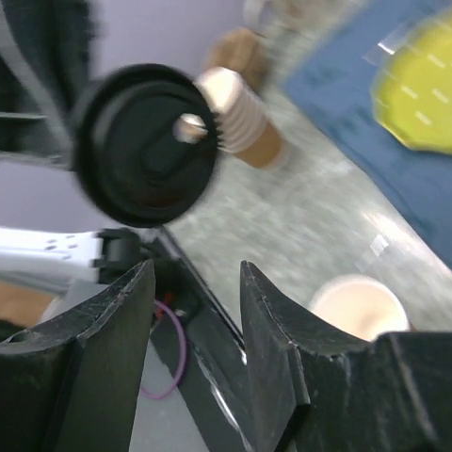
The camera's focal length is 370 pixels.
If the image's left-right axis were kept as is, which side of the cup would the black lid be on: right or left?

left

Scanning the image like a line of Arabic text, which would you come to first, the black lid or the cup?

the cup

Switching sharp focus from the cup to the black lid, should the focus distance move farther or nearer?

nearer

